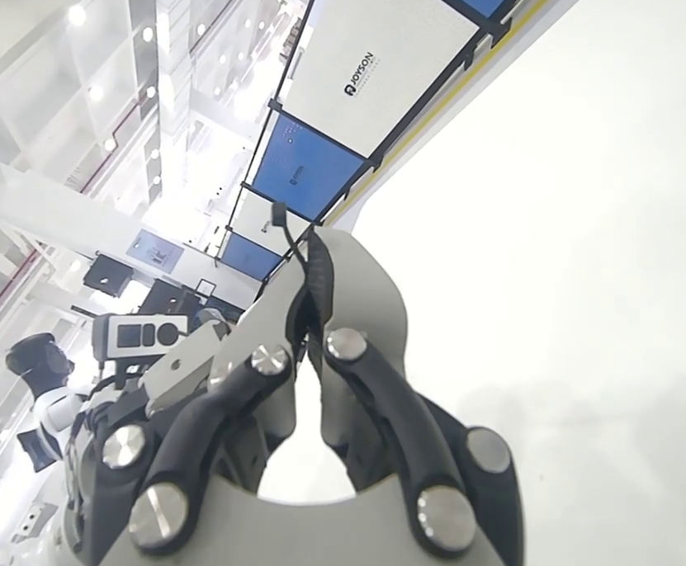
Measured from the camera, the farther of the spot at x=542, y=297 and the spot at x=167, y=2 is the spot at x=167, y=2.
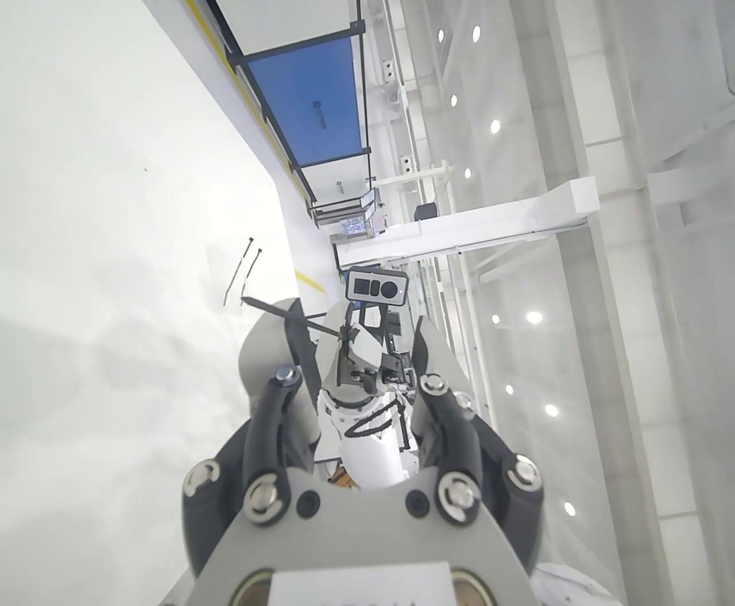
Measured from the camera, the farther of the spot at x=608, y=510 and the spot at x=215, y=294 is the spot at x=608, y=510.
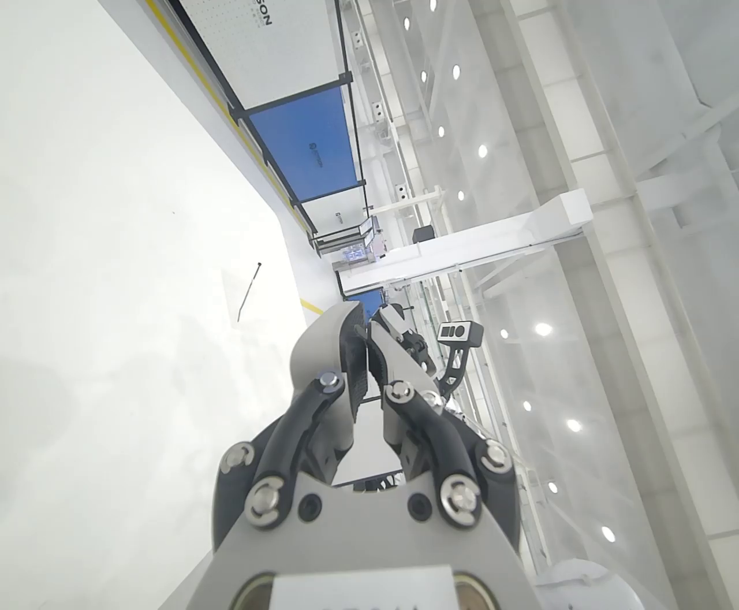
Measured from the camera, the farther of the spot at x=502, y=142 and the spot at x=510, y=281 is the spot at x=510, y=281.
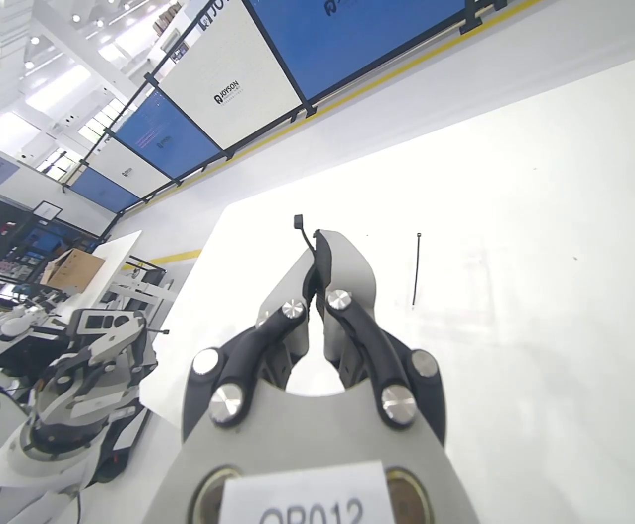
Measured from the camera, the farther of the cardboard box located at x=69, y=265 and the spot at x=214, y=173 is the spot at x=214, y=173.
